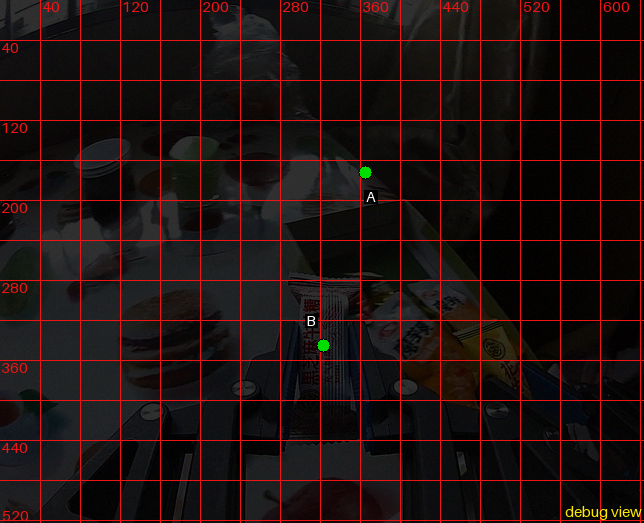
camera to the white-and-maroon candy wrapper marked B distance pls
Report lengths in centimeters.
11.1 cm
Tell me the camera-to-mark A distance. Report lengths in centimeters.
41.0 cm
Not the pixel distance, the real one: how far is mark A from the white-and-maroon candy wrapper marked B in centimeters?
34.3 cm
